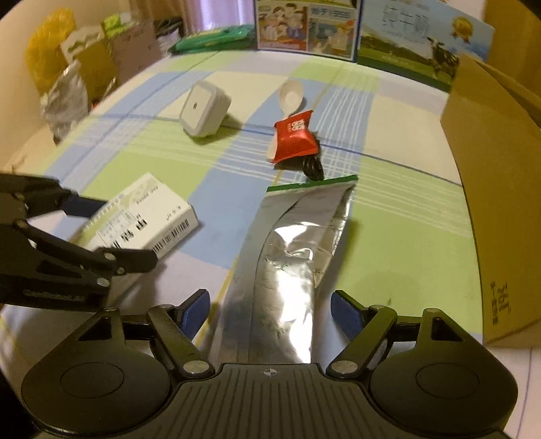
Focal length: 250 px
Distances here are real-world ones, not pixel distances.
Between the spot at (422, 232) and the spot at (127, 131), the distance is 39.5cm.
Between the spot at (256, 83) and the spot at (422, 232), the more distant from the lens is the spot at (256, 83).
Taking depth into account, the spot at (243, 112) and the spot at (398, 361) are 32.9cm apart.
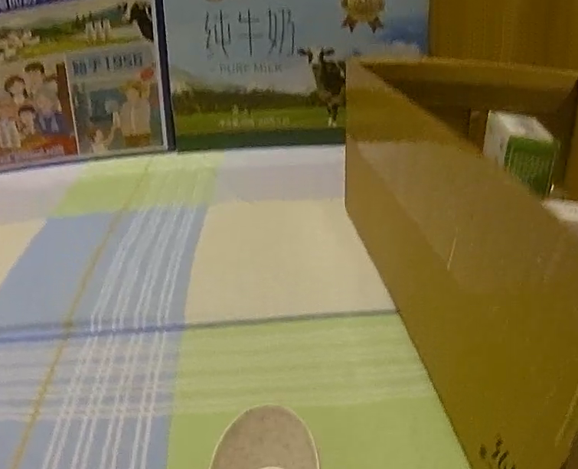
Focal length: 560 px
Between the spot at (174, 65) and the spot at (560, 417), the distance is 52.4cm.
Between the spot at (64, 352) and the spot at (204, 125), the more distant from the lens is the spot at (204, 125).
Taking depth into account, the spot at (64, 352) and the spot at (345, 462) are 18.1cm apart.
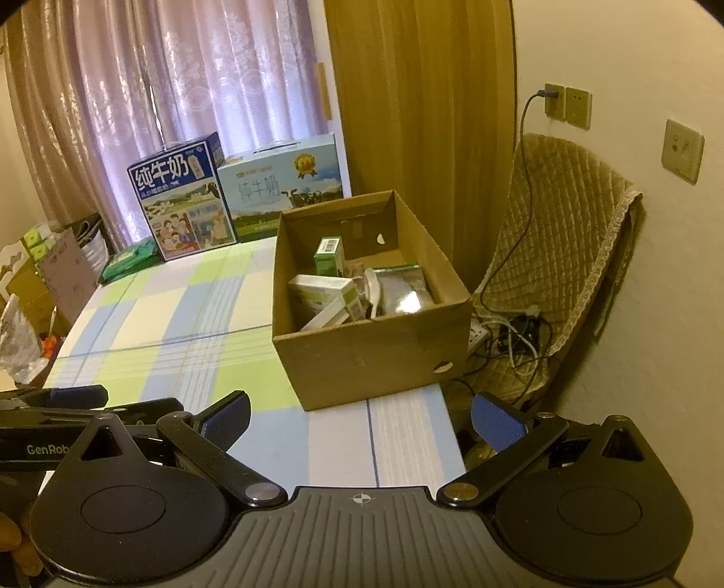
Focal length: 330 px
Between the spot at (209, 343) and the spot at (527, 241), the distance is 78.8cm.
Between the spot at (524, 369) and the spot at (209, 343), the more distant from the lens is the spot at (524, 369).
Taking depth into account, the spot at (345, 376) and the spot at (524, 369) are 59.8cm apart.
